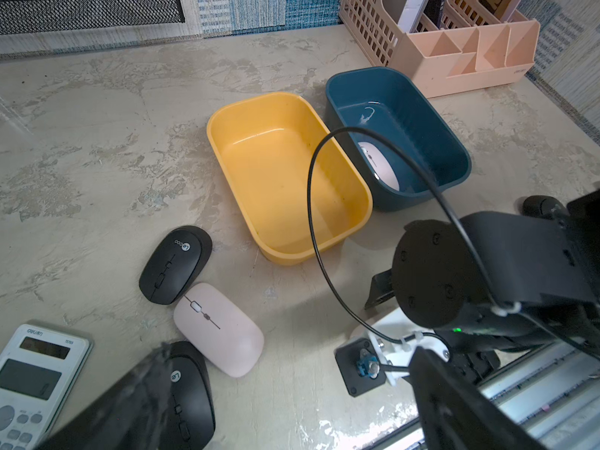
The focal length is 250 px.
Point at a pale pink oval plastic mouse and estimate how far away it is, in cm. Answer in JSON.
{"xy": [216, 327], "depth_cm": 28.1}
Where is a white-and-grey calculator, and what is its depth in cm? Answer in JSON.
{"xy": [9, 416], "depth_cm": 23.3}
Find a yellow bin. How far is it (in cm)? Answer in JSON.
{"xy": [266, 132], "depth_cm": 43.0}
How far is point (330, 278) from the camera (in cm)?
33.6
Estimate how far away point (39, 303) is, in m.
0.289
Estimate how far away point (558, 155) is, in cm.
49.1
